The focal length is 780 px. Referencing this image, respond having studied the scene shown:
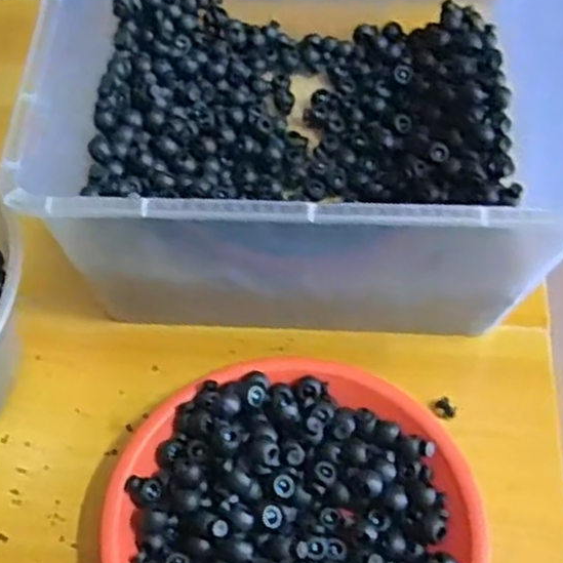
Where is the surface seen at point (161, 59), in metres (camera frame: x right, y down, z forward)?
(-0.083, -0.149, 0.551)

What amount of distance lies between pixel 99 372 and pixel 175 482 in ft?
0.322

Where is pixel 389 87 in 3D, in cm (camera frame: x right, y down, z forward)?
(7.2, -13.1, 57.0)

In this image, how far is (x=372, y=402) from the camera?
44.7 cm

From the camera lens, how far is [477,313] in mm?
474

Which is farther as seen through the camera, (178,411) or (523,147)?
(523,147)

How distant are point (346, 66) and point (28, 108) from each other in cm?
27.3

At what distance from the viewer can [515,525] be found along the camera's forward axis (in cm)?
42.5

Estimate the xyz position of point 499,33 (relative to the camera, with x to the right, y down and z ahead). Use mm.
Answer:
(142, -161, 561)

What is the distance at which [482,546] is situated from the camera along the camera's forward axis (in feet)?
1.306

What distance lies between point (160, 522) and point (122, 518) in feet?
0.074

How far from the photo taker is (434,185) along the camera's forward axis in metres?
0.518

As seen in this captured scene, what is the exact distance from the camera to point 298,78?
0.599m

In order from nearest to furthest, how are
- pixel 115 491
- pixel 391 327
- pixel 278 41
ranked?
pixel 115 491 < pixel 391 327 < pixel 278 41

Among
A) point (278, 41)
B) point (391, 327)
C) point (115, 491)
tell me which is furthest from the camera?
point (278, 41)

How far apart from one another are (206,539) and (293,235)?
0.174 m

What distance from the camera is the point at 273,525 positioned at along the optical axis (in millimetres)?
399

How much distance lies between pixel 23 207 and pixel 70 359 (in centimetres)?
13.8

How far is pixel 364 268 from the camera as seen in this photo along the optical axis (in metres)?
0.455

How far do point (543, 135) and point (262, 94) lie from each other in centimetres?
19.9

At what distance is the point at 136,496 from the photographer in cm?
40.8

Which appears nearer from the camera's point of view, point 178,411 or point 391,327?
point 178,411
